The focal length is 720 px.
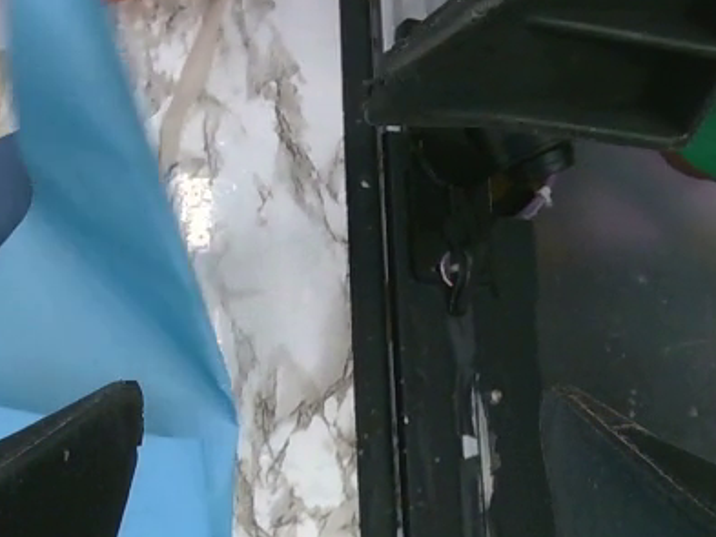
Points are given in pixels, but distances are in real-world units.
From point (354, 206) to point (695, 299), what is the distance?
0.352m

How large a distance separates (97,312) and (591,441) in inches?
12.57

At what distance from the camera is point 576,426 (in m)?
0.123

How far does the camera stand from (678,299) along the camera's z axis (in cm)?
63.6

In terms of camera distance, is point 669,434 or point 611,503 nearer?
point 611,503

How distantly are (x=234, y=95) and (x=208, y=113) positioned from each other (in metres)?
0.023

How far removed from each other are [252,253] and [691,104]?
0.325 m

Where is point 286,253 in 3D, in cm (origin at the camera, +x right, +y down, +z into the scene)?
(-4.6, -0.9, 46.7)

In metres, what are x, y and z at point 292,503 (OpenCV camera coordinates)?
(-0.041, 0.146, 0.435)

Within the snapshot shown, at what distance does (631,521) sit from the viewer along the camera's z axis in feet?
0.315

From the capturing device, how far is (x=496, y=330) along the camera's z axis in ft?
1.745

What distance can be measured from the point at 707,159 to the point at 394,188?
1.015 ft

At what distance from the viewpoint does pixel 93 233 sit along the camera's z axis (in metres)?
0.366

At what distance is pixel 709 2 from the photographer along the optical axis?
156mm

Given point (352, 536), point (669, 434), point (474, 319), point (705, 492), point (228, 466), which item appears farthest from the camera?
point (669, 434)

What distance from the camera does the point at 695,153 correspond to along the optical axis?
2.078 ft

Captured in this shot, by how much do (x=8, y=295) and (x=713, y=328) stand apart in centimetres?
58.4

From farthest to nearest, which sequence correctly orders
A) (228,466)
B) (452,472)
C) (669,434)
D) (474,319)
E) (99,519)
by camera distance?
(669,434), (474,319), (452,472), (228,466), (99,519)

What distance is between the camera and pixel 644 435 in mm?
109

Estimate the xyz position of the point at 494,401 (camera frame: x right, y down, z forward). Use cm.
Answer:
(10.0, 9.8, 51.8)

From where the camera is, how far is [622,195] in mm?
625

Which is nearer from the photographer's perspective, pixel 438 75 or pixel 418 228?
pixel 438 75

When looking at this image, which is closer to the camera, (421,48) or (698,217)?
(421,48)
